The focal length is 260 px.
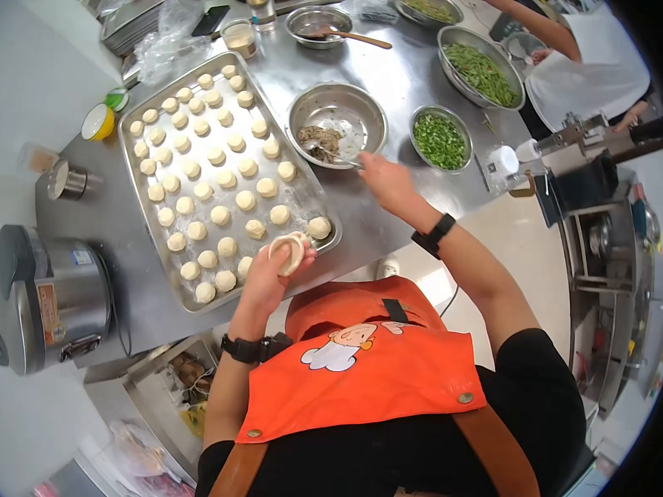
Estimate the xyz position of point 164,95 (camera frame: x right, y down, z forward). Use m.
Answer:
(-0.433, -0.414, 0.483)

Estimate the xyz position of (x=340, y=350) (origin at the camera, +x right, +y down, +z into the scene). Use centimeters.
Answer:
(1.3, 12.8, 30.6)

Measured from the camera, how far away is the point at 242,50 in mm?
487

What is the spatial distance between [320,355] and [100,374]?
0.74 meters

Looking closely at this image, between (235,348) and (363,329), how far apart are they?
0.614ft

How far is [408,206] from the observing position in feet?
1.26

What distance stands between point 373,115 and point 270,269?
407 millimetres

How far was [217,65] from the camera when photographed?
503mm

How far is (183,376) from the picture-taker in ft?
3.35

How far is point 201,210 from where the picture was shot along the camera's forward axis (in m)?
0.52

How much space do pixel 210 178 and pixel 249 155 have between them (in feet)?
0.35

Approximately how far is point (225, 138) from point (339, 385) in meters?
0.56

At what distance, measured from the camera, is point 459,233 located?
35.0 centimetres

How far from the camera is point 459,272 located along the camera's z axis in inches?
13.91

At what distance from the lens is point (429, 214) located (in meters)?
0.38

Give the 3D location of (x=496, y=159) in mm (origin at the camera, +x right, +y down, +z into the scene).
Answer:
(437, -222, 533)

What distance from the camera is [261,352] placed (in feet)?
1.16

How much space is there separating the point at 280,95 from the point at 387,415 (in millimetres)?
650
